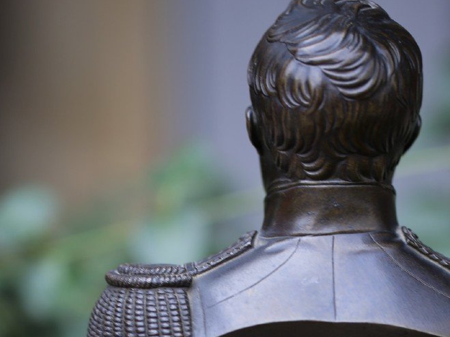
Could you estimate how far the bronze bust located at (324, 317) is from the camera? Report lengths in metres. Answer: 0.376 metres.
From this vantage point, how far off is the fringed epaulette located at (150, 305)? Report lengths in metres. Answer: 0.387 metres.
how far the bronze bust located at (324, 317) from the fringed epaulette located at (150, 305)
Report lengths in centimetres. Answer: 4.5 centimetres.
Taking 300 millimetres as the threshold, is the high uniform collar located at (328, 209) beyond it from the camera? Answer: Yes.
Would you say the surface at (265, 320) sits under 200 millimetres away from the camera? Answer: No.
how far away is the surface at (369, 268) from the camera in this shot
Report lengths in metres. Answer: 0.388 metres.
